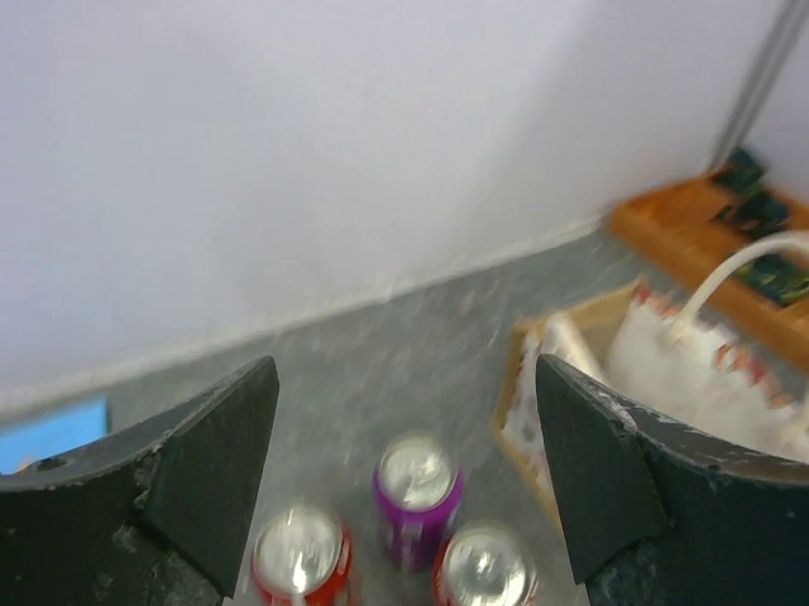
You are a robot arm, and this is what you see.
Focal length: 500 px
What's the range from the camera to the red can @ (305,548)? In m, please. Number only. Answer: 0.306
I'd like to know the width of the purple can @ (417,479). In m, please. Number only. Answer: 0.056
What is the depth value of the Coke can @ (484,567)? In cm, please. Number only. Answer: 30.0
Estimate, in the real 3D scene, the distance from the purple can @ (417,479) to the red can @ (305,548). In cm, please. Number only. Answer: 8.5
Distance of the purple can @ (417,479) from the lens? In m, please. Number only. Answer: 0.341
